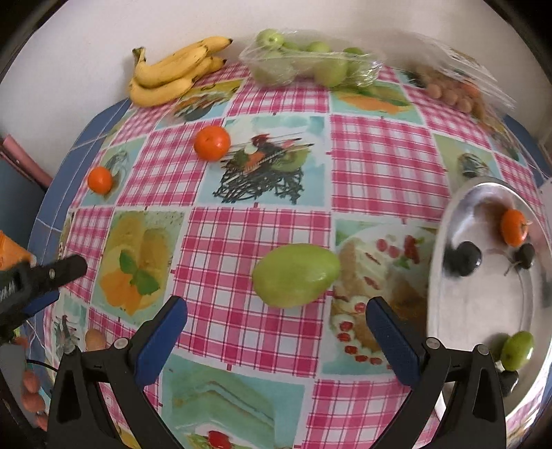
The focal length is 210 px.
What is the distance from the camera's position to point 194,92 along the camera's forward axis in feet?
0.919

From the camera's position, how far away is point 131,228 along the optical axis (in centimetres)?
19.0

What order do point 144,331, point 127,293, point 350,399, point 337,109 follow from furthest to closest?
point 337,109
point 127,293
point 350,399
point 144,331

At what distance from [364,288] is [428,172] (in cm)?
13.5

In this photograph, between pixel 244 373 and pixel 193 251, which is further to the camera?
pixel 193 251

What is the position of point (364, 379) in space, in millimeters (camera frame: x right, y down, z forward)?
(62, 98, 113)

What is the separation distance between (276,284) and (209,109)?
251 mm

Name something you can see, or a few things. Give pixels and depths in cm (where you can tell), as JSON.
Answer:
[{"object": "metal plate", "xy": [483, 193]}, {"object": "small green fruit", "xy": [517, 351]}, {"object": "checked tablecloth", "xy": [241, 241], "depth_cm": 16.5}, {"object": "large green fruit", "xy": [296, 274], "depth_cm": 11.9}]

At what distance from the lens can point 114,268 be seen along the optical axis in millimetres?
177

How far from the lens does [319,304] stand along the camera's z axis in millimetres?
140

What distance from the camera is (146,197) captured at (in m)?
0.202

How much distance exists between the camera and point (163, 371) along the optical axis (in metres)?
0.133

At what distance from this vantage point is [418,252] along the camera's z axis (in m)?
0.139

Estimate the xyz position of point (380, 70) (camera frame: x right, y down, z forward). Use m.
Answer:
(0.178, -0.280, 0.241)

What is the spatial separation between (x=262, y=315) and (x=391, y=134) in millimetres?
214

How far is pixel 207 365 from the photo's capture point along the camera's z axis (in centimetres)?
13.2

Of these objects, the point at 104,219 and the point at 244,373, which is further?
the point at 104,219

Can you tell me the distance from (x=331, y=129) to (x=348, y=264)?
0.139m
